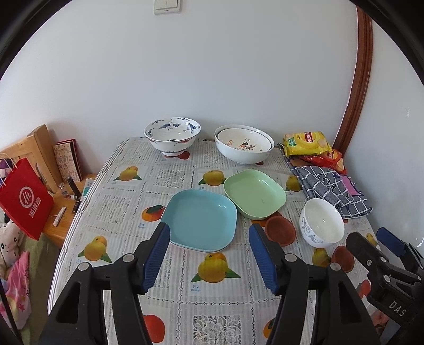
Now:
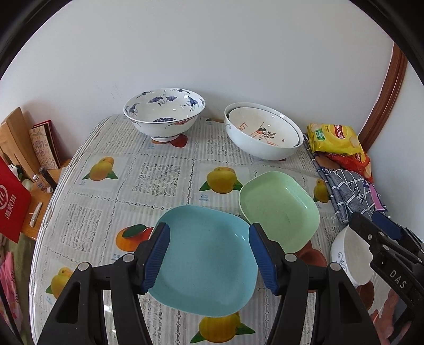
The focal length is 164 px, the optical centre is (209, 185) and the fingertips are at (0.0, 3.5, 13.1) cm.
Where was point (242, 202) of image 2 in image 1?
[226, 189]
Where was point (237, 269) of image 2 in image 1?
[223, 227]
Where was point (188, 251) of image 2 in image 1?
[190, 217]
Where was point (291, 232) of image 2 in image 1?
[263, 208]
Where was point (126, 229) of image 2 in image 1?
[149, 208]
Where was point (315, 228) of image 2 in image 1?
[282, 203]
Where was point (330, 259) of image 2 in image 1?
[299, 226]
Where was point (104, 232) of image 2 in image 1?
[133, 211]
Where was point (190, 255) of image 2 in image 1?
[192, 219]
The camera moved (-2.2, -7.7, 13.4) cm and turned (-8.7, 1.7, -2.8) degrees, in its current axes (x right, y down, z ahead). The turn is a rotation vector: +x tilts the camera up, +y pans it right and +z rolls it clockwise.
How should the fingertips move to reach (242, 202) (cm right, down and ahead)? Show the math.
Match in image 1: (226, 189)
Lens distortion: small
With the camera's turn undone = (226, 189) rotated by (8.7, -1.7, 2.8) degrees = (222, 165)
Parallax in y = 165 - 202 = -37 px
Pixels from centre = 165 - 185 = -20 px
Depth = (focal length * move down - pixels from centre * move ahead) / parallax = (164 * (-7.7) - (-20) * 13.4) / (-37) = (-1262.8 - (-268)) / (-37) = -994.8 / (-37) = 26.9 cm
Right of the camera = (x - centre x) * depth / focal length = (242 - 209) * 26.9 / 164 = 5.4 cm
Down from the camera = (y - centre y) * depth / focal length = (202 - 185) * 26.9 / 164 = 2.8 cm
Offset = (right, down, depth) - fingertips = (5.4, 2.8, 26.9) - (0.0, 3.5, 13.1) = (5.4, -0.7, 13.8) cm
Is that point where the fingertips would close? no
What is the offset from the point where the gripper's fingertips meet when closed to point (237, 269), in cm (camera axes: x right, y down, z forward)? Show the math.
Match in image 1: (223, 227)
Lens distortion: too large to triangulate
Depth ≈ 19.9 cm
Right of the camera ≈ 3.8 cm
Down from the camera ≈ 11.4 cm
Offset = (right, down, depth) - fingertips = (3.8, 11.4, 19.9) - (0.0, 3.5, 13.1) = (3.8, 7.9, 6.8) cm
Is that point where the fingertips would close? no
